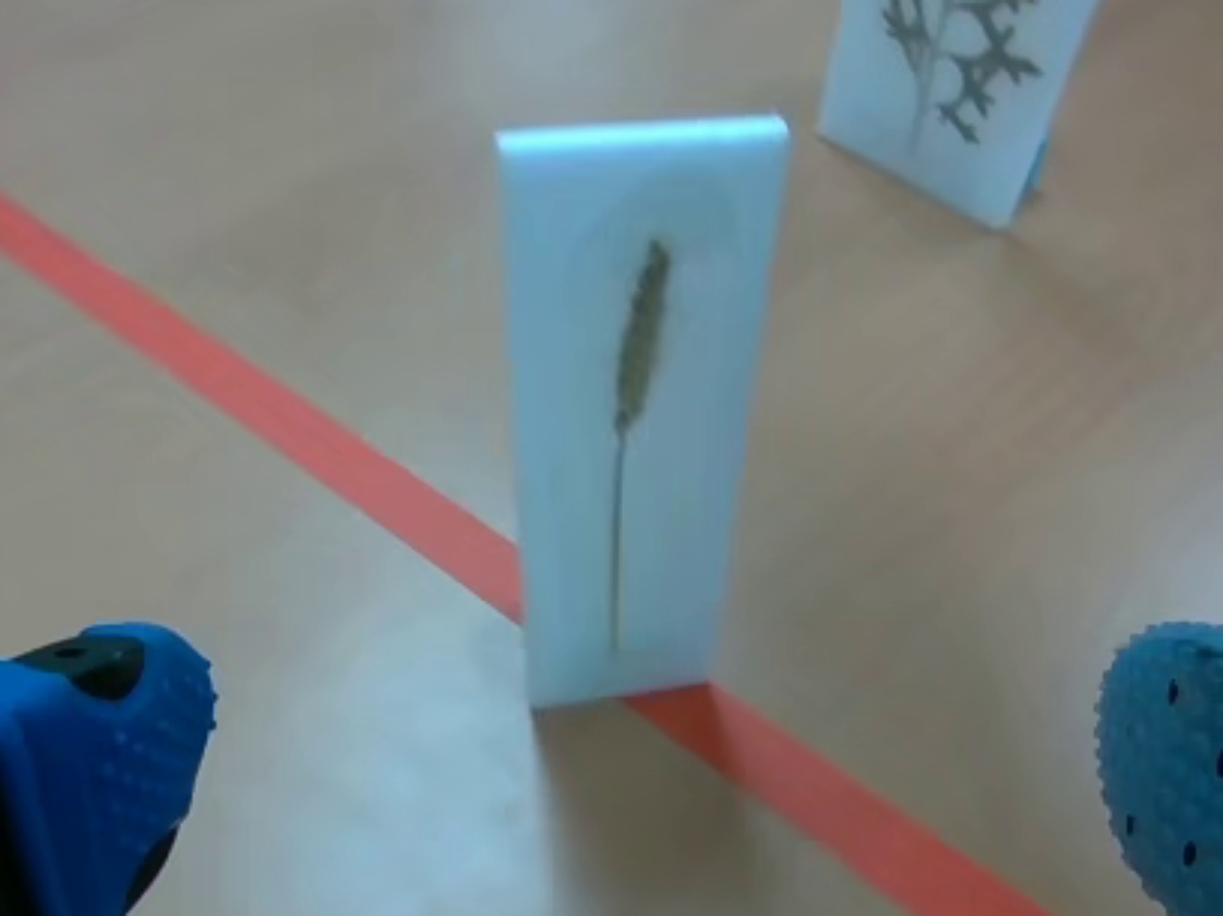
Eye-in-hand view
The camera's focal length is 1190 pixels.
Give your best guess for how wide the card seen at [644, 226] is. I need it in mm. Answer: 47 millimeters
